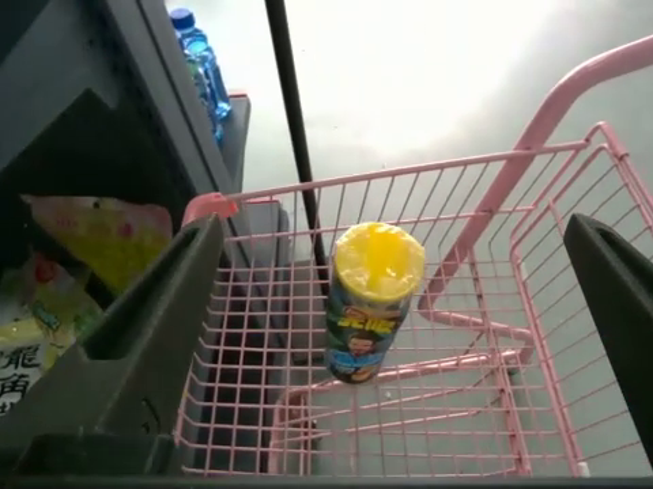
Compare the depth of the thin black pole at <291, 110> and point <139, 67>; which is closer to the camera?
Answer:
For the thin black pole at <291, 110> versus point <139, 67>, closer to the camera is point <139, 67>.
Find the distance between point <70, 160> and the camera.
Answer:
The estimated depth of point <70, 160> from the camera is 46.2 cm.
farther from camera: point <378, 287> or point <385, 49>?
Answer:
For point <378, 287> versus point <385, 49>, the deeper object is point <385, 49>.
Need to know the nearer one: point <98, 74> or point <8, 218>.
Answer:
Between point <98, 74> and point <8, 218>, the lens is nearest to point <98, 74>.
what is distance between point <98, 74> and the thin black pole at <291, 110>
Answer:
Measured point to point, point <98, 74> and the thin black pole at <291, 110> are 29.0 cm apart.
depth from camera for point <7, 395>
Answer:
The z-distance from the camera to point <7, 395> is 52.0 cm.
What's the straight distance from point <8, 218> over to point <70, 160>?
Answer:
As the crow flies, point <8, 218> to point <70, 160> is 14.3 cm.
